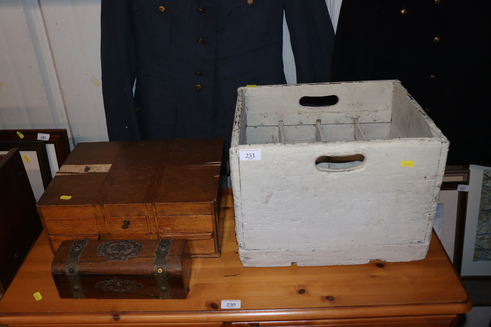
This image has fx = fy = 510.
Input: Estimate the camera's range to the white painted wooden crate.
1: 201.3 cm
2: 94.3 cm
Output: 2: 94.3 cm
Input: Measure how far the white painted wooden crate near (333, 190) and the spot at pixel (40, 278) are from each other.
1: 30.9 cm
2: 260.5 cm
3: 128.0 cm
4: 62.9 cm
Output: 4: 62.9 cm
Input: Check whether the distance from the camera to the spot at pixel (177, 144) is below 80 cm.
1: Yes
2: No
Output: 2: No
